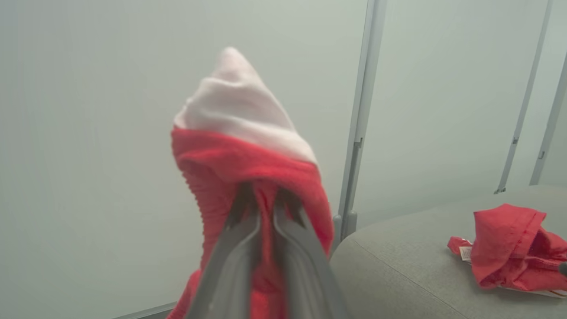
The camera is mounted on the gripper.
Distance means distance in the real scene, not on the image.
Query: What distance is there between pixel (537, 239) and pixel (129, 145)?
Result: Estimated: 76.0 cm.
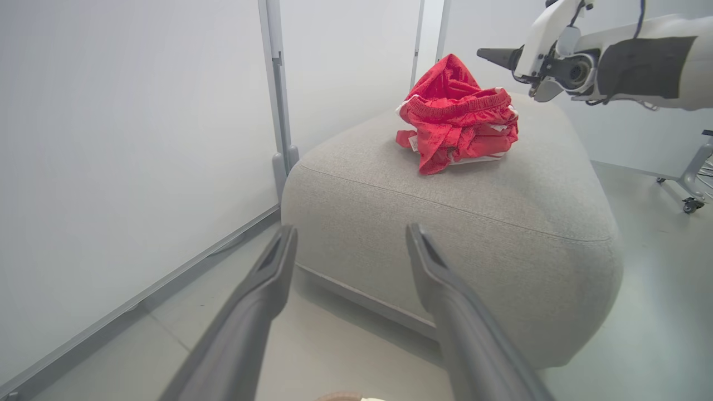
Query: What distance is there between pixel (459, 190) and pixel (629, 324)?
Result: Estimated: 64.0 cm.
